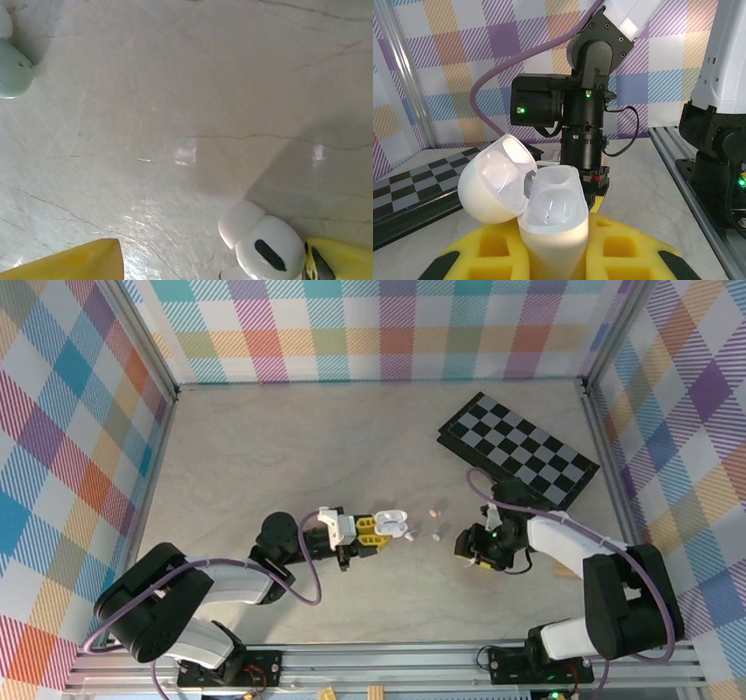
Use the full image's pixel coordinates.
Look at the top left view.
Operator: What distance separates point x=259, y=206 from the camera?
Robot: 96 mm.
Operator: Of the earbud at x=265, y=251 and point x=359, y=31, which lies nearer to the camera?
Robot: Point x=359, y=31.
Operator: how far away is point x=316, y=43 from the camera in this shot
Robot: 71 mm.
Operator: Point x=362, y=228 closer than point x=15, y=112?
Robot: Yes.
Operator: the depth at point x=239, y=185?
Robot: 96 mm.
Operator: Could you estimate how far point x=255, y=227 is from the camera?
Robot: 94 mm.
